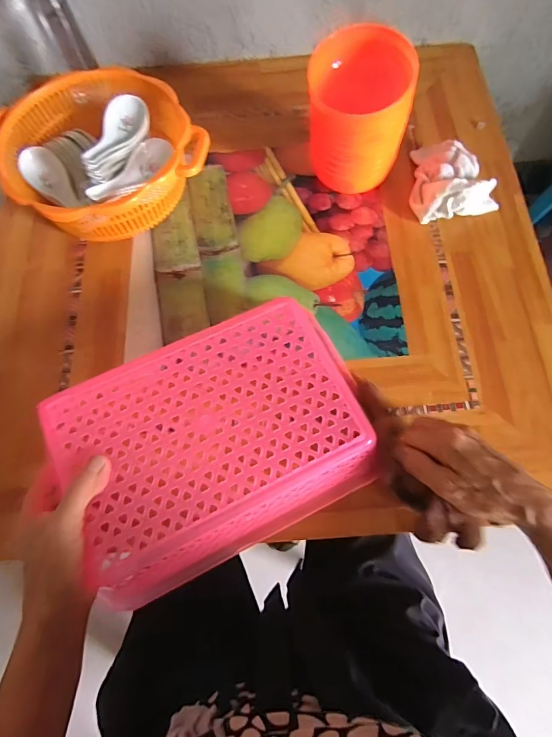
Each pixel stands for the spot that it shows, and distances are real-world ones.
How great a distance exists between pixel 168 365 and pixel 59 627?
21.1 cm

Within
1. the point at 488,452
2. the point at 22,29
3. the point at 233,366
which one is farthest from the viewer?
the point at 22,29

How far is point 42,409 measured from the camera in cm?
34.2

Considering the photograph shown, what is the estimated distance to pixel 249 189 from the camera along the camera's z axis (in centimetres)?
53.0

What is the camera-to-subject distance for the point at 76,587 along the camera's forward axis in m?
0.301

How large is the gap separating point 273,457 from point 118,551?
0.453 feet

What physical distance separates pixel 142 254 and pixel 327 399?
1.011ft

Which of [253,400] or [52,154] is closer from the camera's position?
[253,400]

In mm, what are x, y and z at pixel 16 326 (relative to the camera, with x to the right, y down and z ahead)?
(-300, -48, 466)

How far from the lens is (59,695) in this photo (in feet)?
0.936

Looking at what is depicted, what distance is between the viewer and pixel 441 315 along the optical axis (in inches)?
18.10

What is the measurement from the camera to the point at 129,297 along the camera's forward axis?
482mm

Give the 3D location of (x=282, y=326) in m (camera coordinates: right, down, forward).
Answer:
(0.006, -0.039, 0.375)

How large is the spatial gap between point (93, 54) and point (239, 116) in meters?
0.228

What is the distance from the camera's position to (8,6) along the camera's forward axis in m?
0.537

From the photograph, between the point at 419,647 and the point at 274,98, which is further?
the point at 274,98

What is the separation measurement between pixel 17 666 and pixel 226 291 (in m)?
0.376

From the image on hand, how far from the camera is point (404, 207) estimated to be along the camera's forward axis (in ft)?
1.668

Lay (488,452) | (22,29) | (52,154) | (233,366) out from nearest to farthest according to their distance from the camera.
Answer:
(488,452) → (233,366) → (52,154) → (22,29)

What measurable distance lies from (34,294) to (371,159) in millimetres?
428

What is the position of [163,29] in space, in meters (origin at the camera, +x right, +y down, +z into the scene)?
(-0.159, -0.478, 0.569)

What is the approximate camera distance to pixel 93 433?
34.1cm

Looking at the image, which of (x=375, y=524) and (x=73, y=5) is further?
(x=73, y=5)
